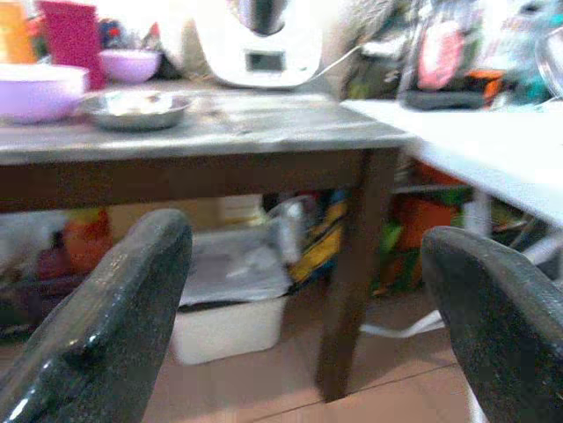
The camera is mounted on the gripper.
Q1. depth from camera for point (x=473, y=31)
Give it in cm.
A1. The z-distance from the camera to point (x=473, y=31) is 91.7 centimeters.

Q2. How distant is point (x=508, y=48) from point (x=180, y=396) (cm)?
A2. The vector from point (x=180, y=396) to point (x=508, y=48) has a length of 125.5 centimeters.

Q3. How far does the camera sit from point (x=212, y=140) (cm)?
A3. The scene depth at point (x=212, y=140) is 47.1 centimeters.

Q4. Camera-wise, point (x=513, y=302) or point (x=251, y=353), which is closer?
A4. Out of point (x=513, y=302) and point (x=251, y=353), closest to the camera is point (x=513, y=302).

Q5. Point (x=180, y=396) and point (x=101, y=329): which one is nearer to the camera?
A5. Looking at point (x=180, y=396) and point (x=101, y=329), what sits nearer the lens is point (x=101, y=329).

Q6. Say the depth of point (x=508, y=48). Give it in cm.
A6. In camera coordinates, point (x=508, y=48) has a depth of 94.3 centimeters.

